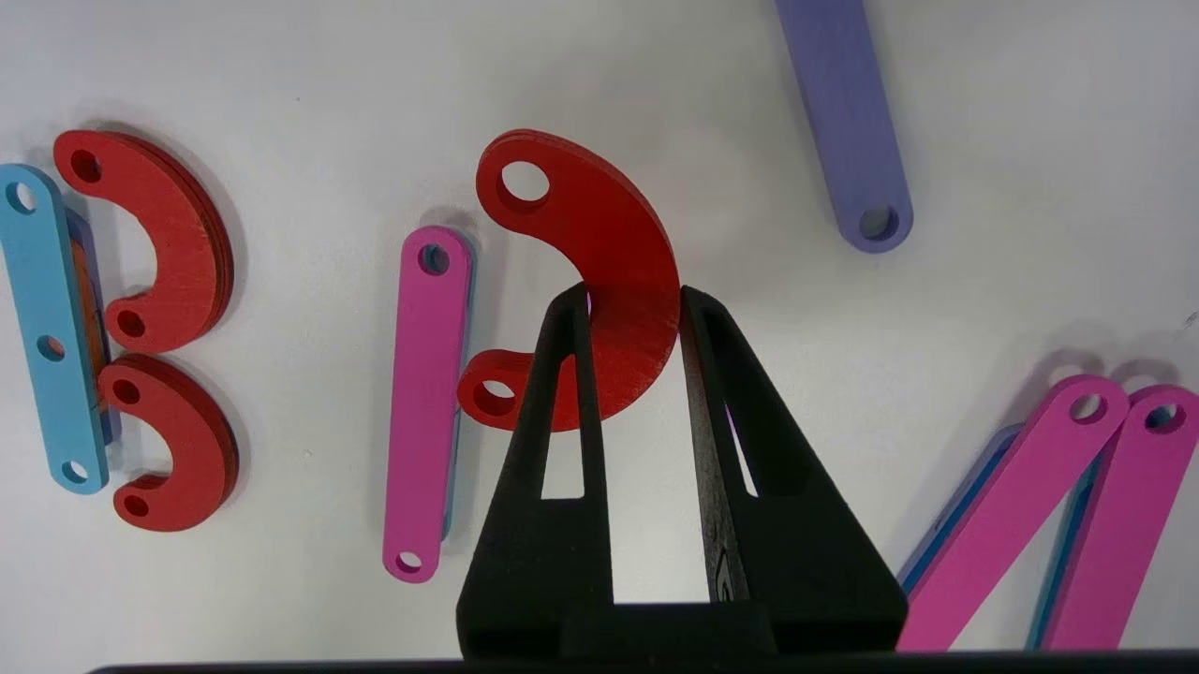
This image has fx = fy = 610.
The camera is 17.6 cm above the tabletop.
